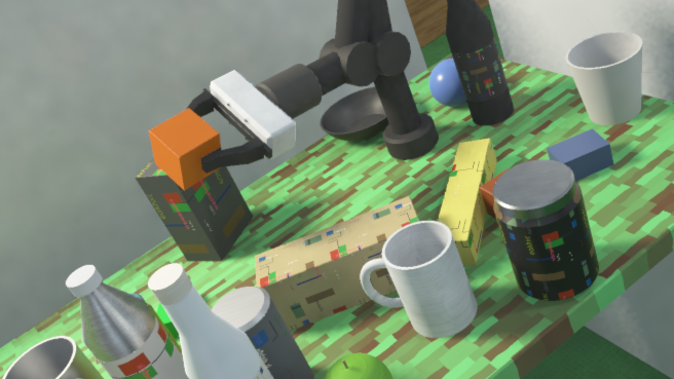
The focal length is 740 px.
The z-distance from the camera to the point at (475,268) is thirty-two inches.
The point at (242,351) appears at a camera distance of twenty-four inches.
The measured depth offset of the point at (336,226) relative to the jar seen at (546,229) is seven inches.
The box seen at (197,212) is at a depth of thirty-eight inches.
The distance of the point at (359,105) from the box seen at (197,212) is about fourteen inches.
